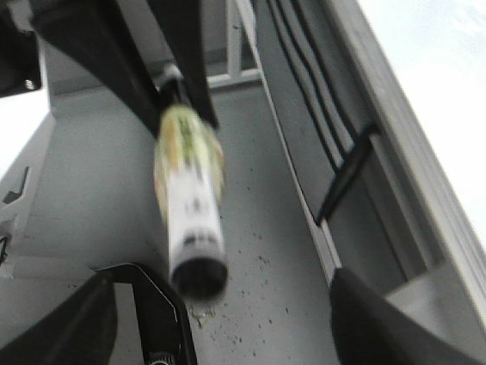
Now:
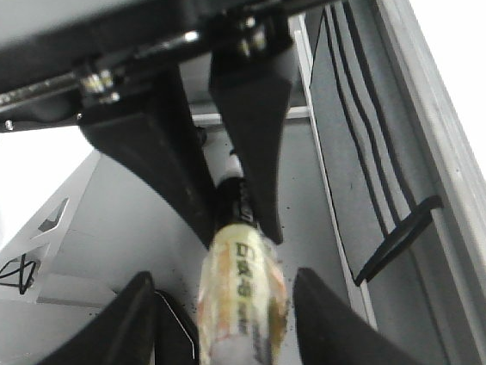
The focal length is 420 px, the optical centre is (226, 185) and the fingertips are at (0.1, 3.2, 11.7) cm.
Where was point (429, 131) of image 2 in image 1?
[355, 57]
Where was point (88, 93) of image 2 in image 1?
out of view
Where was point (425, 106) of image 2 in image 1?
[348, 34]
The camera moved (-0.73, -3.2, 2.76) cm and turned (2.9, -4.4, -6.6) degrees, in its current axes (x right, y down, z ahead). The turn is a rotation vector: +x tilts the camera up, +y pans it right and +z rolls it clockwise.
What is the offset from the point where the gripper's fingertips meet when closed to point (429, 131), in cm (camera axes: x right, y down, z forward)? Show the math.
In image 1: (355, 57)
Lens distortion: small
With the camera's turn undone = (355, 57) rotated by (-2.9, 4.4, 6.6) degrees = (402, 94)
Disparity in y = 94 - 131 = -37 px
Pixels from centre = 94 - 185 = -91 px
Depth = (focal length · move down - pixels from centre · move ahead) / disparity = (420 · (-3.2) - (-91) · 2.76) / (-37) = (-1344 - (-251.16)) / (-37) = -1092.84 / (-37) = 29.5 cm
Right of the camera ≈ 14.1 cm
Down from the camera ≈ -3.8 cm
From the fingertips = (right, down, depth) - fingertips = (14.1, -3.8, 29.5) - (0.1, 3.2, 11.7) = (14.0, -7.0, 17.8) cm
Is that point where the fingertips would close? no
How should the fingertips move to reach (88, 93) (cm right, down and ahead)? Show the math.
In image 1: out of view, so can't triangulate
Depth by eye ≈ 10.3 cm
Right of the camera = (x - centre x) · depth / focal length = (88 - 226) · 10.3 / 420 = -3.4 cm
Down from the camera = (y - centre y) · depth / focal length = (93 - 185) · 10.3 / 420 = -2.3 cm
From the fingertips = (right, down, depth) - fingertips = (-3.4, -2.3, 10.3) - (0.1, 3.2, 11.7) = (-3.5, -5.5, -1.4) cm
Is that point where the fingertips would close? no
